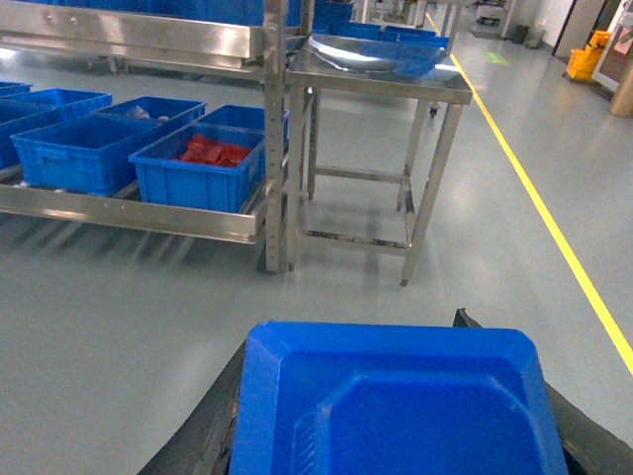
Tell me which of the point at (28, 202) and the point at (584, 272) is more distant from the lens.
Answer:
the point at (584, 272)
Estimate how far from the lens the point at (132, 143) is. Report lengths in feet.
Answer:
4.7 feet
Which object lies further away from the lens, the point at (408, 233) or the point at (461, 437)?
Answer:
the point at (408, 233)
How far off is the point at (211, 227) from whoever took this picture? Report lengths in feet.
Answer:
4.3 feet
